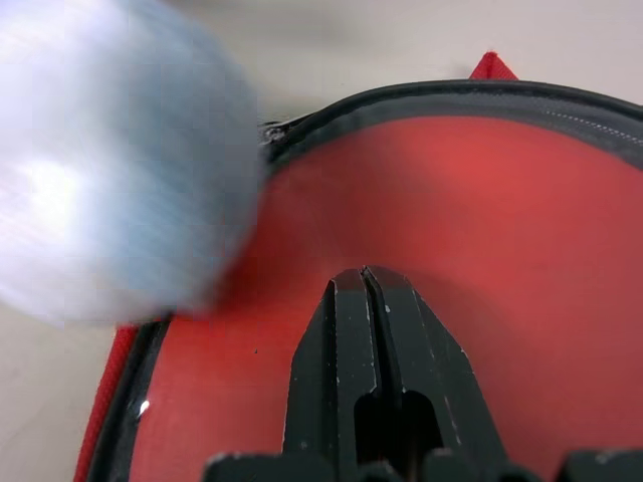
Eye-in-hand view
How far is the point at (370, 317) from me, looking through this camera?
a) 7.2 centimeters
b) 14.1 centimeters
a
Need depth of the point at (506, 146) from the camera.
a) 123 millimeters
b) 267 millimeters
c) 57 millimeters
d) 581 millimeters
a
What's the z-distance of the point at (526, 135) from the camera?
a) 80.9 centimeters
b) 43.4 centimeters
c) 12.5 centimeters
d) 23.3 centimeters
c
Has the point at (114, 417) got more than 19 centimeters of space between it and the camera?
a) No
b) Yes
a
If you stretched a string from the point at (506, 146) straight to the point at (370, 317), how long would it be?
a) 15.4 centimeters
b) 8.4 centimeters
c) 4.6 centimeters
b
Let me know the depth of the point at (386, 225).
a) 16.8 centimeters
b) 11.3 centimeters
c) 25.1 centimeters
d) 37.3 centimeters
b
